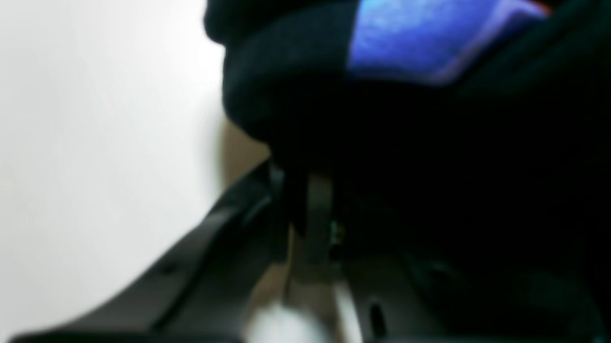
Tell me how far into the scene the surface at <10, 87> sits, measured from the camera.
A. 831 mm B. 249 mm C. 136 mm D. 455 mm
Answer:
C
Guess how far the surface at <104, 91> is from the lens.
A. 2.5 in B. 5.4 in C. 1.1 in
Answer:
B
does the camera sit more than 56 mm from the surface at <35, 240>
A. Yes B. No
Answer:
A
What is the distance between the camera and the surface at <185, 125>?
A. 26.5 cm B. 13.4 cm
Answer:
B
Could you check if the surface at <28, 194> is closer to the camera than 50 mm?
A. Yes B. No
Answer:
B
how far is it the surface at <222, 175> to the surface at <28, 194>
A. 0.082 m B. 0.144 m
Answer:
A
